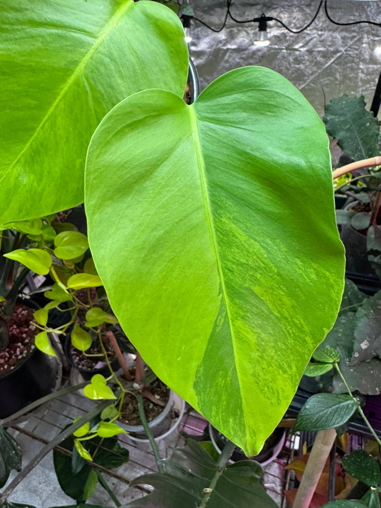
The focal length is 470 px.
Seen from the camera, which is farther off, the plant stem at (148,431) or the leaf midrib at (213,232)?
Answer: plant stem
